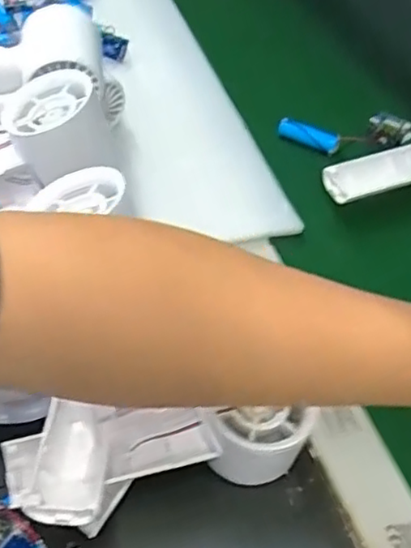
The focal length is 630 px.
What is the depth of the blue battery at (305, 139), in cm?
52.0
